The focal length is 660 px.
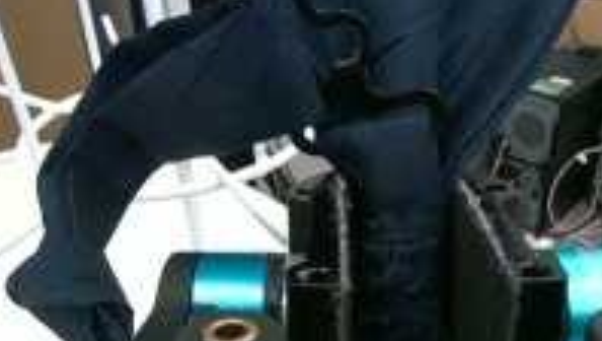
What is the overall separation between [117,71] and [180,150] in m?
0.017

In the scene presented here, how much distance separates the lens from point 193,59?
0.103 metres

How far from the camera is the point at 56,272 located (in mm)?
119

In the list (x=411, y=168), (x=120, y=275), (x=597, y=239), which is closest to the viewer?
(x=411, y=168)

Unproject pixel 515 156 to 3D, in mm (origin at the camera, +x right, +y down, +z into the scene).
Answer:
(514, -32, 1567)

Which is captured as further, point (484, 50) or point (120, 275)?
point (120, 275)

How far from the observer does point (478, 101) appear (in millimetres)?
103

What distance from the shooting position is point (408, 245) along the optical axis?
0.323 feet

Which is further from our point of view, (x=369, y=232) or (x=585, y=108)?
(x=585, y=108)

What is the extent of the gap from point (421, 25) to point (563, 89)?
1508mm

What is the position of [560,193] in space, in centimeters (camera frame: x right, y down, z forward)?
(63.4, 5.6, 158.4)

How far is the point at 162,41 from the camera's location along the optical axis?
11.0cm

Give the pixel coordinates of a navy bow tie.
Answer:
[399,35]

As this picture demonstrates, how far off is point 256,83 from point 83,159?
0.037 m

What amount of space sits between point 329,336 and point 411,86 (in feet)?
0.137

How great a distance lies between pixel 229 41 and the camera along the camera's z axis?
0.101 m

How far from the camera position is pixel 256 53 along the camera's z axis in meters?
0.101

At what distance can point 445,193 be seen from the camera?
10.0 cm
